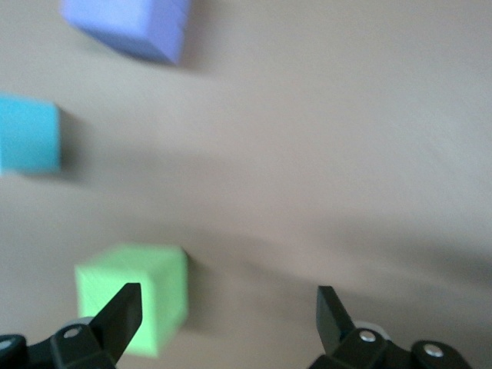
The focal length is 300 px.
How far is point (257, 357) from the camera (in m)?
0.269
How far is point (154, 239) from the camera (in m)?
0.272
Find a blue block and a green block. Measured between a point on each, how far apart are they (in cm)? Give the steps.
Blue block: at (29, 130), depth ~ 24.5 cm
Green block: at (154, 265), depth ~ 22.8 cm
Offset in the image plane ~ 15.4 cm
Depth offset = 24.5 - 22.8 = 1.7 cm
Total distance = sqrt(offset in the image plane**2 + depth offset**2) = sqrt(15.4**2 + 1.7**2) = 15.5 cm
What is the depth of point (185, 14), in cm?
24.2
